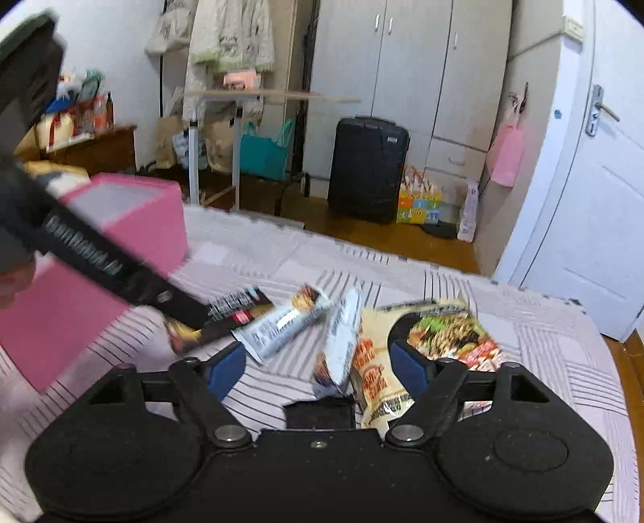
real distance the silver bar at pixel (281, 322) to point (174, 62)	200.7 cm
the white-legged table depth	78.1 cm
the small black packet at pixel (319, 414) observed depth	21.8 cm
